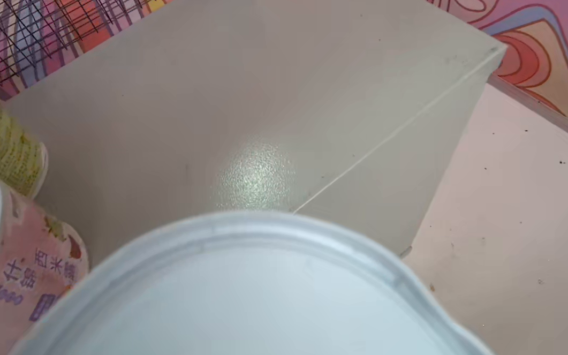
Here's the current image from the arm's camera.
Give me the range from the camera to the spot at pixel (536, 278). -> Somewhere near 49.8 centimeters.
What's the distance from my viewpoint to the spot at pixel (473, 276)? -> Looks like 50.5 centimeters.
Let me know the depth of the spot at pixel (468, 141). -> Close to 59.4 centimeters.
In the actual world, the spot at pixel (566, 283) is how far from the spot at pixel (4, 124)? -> approx 60.5 centimeters
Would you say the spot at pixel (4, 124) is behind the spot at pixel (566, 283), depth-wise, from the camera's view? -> No
